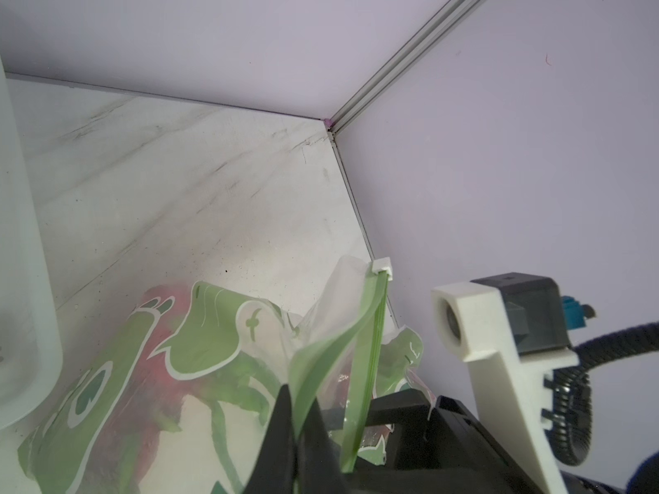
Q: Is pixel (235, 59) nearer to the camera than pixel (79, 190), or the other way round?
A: Pixel (79, 190).
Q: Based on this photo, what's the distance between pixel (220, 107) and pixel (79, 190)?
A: 10.7 inches.
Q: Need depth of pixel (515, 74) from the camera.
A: 19.3 inches.
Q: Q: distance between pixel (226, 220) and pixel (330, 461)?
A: 16.5 inches.
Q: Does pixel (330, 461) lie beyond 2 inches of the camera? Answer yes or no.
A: Yes.
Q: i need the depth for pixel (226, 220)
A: 17.2 inches.
